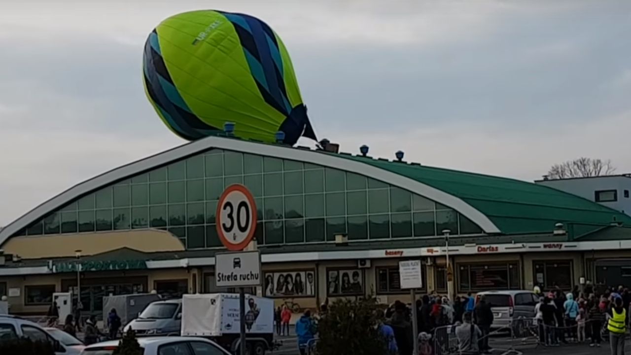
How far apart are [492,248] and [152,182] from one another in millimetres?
22462

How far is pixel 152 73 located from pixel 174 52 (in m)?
2.15

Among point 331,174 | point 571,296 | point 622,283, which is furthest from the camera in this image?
point 331,174

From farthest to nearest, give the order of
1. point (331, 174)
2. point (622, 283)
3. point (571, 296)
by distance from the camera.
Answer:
1. point (331, 174)
2. point (622, 283)
3. point (571, 296)

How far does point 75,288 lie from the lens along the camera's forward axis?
207 ft

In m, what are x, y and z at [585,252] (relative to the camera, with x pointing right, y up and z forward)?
(12.64, -3.49, 51.44)

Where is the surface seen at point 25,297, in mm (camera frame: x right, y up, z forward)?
(-16891, -7001, 64188)

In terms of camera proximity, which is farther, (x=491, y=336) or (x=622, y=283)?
(x=622, y=283)

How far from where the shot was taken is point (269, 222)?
61.2m

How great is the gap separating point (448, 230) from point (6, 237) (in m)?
29.6

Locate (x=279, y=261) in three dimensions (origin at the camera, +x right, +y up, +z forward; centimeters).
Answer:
(-186, -438, 5731)

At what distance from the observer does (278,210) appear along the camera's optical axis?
2399 inches

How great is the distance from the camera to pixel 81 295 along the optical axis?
62.5 meters

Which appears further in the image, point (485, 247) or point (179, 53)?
point (179, 53)

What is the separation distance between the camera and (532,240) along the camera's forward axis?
171 feet

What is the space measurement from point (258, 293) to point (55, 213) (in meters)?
20.6

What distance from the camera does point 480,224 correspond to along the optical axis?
55531mm

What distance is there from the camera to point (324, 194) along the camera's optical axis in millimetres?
59781

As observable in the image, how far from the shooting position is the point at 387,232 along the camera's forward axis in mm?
57906

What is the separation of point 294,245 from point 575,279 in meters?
15.8

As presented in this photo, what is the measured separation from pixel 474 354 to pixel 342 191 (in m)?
32.4

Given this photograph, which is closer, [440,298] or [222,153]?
[440,298]

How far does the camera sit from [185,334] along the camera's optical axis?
31.5 meters
